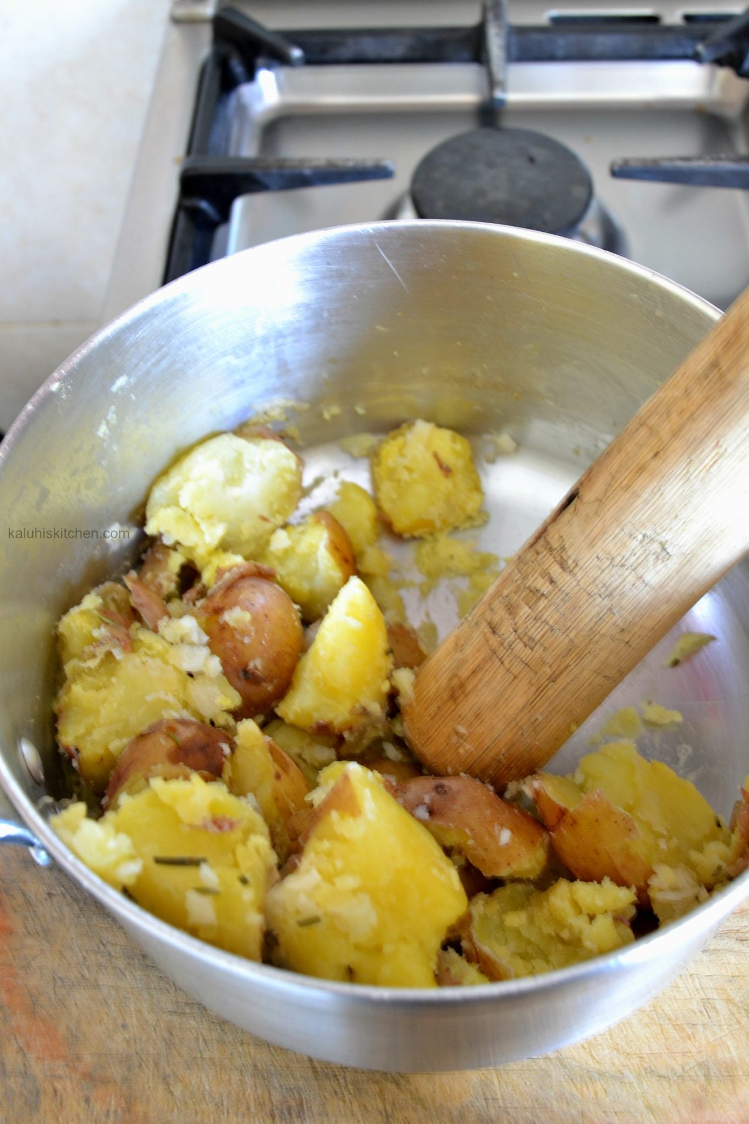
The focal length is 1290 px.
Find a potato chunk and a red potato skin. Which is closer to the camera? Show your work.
Potato chunk: pixel (365, 890), depth ≈ 33.1 cm
Red potato skin: pixel (478, 825), depth ≈ 36.6 cm
Depths: 33.1 < 36.6
Closer to the camera: potato chunk
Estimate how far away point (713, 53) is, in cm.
54.4
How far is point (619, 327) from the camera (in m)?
0.44
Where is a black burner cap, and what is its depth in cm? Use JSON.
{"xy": [503, 180], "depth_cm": 51.4}
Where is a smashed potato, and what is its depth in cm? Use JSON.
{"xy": [182, 857], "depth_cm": 33.1}
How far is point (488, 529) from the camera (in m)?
0.49
